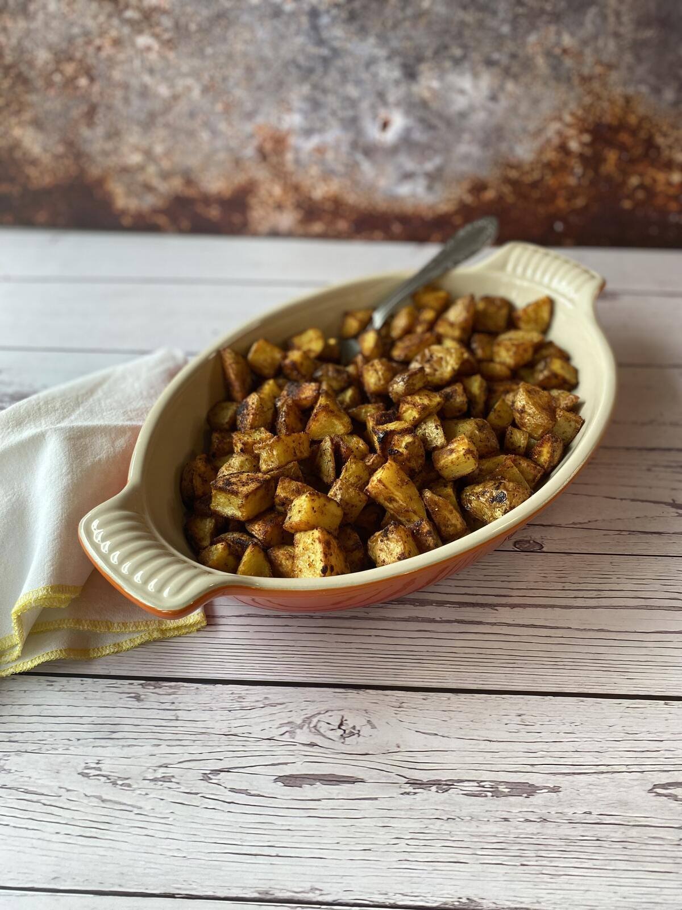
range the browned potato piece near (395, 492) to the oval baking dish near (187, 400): 15.6 cm.
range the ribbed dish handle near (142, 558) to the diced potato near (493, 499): 19.5 cm.
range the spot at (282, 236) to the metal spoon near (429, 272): 26.0 cm.
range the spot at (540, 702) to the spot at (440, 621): 7.5 cm.
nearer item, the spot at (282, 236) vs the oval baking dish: The oval baking dish.
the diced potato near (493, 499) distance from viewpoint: 67.6 cm.
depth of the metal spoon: 83.2 cm.
